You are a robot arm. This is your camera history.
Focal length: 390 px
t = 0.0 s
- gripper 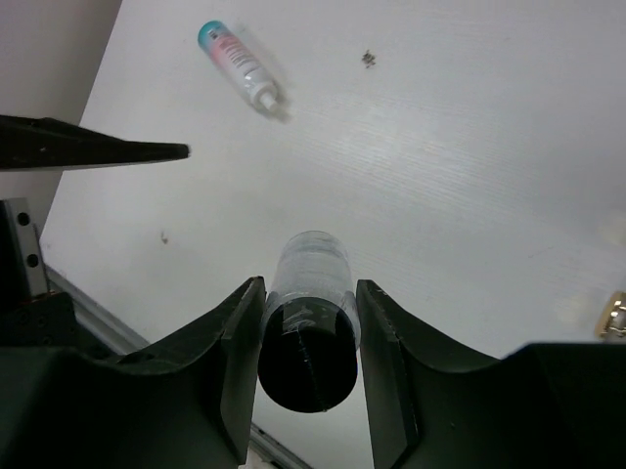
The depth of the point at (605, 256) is 12.6 in.
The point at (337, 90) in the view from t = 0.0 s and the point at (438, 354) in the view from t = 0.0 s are 16.5 in apart.
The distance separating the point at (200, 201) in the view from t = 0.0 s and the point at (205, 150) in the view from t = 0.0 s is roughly 2.8 in.
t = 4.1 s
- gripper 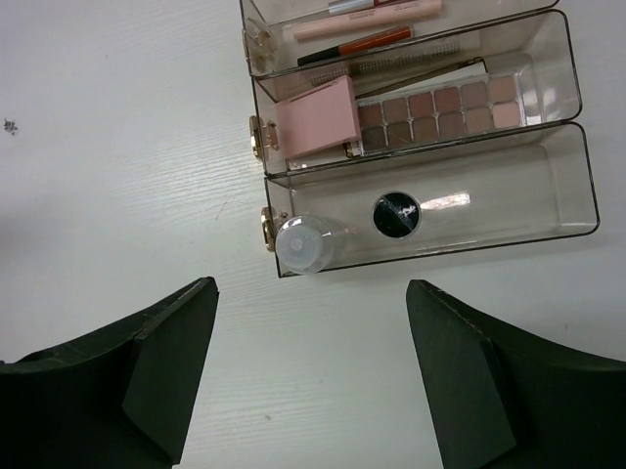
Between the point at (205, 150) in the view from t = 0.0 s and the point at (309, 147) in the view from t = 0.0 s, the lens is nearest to the point at (309, 147) in the view from t = 0.0 s.
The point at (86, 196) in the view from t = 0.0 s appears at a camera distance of 24.7 in.
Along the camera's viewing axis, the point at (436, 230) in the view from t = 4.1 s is 13.0 in out.
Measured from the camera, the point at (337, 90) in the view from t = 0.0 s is 17.7 in away.
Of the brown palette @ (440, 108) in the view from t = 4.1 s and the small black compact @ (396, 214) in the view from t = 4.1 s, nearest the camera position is the small black compact.
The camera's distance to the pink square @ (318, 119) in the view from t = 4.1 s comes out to 12.7 in.
